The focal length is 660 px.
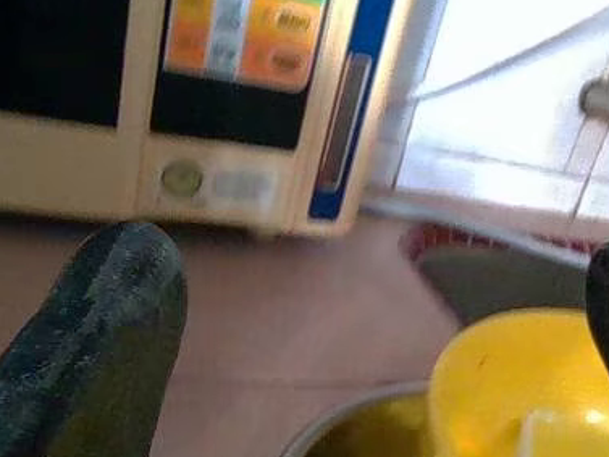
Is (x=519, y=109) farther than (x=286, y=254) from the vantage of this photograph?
Yes

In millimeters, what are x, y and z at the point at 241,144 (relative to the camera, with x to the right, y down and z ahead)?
(-30, -40, 322)

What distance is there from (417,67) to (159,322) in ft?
1.483

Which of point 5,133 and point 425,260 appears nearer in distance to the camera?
point 5,133

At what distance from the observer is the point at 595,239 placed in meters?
0.556

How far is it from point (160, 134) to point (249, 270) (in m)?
0.086

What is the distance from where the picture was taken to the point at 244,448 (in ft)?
0.753

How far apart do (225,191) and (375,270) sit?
110 mm

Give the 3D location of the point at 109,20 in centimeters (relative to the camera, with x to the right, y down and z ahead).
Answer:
(-8.1, -8.7, 28.2)

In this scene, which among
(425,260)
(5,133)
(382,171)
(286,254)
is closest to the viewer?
(5,133)

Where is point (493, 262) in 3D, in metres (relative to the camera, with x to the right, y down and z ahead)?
(0.144, 0.026, 0.490)

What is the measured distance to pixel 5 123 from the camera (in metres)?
0.289

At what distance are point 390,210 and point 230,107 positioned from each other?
0.194 m

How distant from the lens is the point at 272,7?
0.977 ft

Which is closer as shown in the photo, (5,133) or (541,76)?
(5,133)

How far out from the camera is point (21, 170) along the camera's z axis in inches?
11.78

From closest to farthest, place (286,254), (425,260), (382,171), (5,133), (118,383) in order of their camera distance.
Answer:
(118,383)
(5,133)
(286,254)
(425,260)
(382,171)

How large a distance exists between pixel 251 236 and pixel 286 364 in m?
0.120

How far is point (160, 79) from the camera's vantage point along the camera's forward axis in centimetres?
29.8

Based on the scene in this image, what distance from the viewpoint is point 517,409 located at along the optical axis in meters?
0.205

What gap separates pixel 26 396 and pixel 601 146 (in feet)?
1.980

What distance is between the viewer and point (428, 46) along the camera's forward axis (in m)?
0.501

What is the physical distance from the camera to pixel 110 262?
88 millimetres
